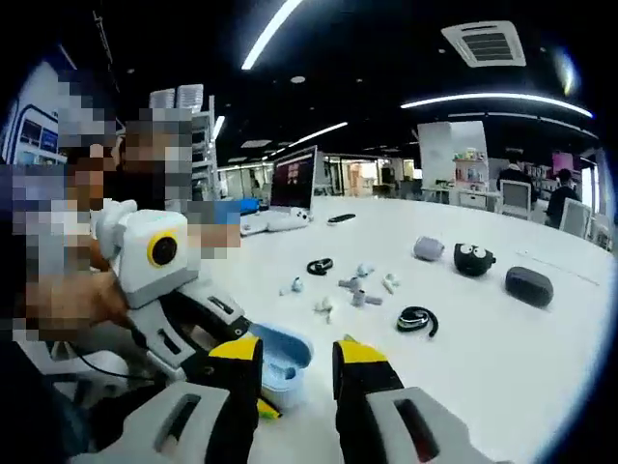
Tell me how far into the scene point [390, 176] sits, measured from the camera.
5180 millimeters

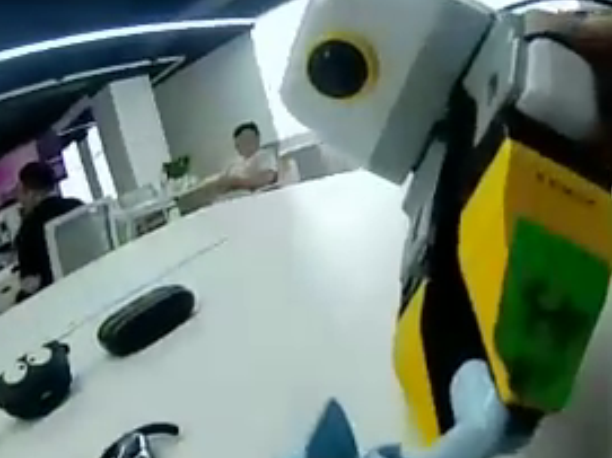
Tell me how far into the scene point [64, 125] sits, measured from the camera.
6552 millimeters

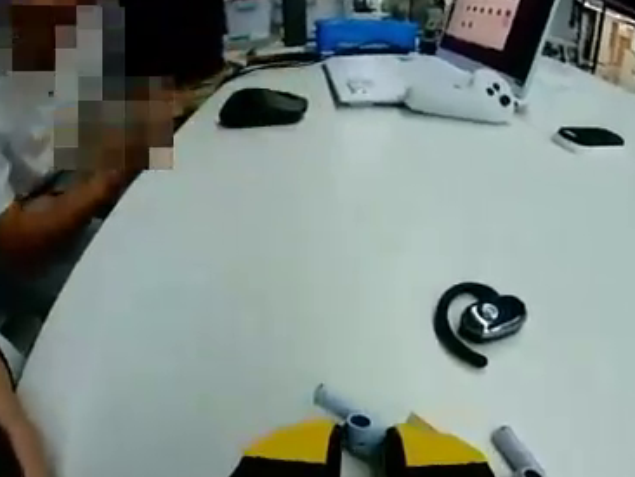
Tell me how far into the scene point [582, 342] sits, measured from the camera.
136 millimeters

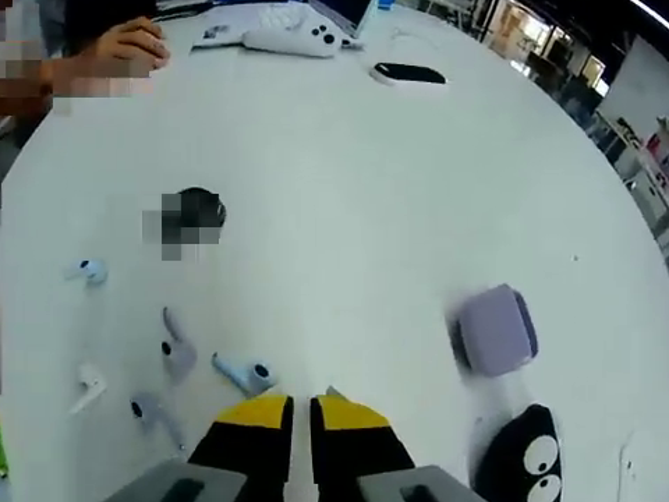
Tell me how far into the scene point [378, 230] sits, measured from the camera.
188 millimeters

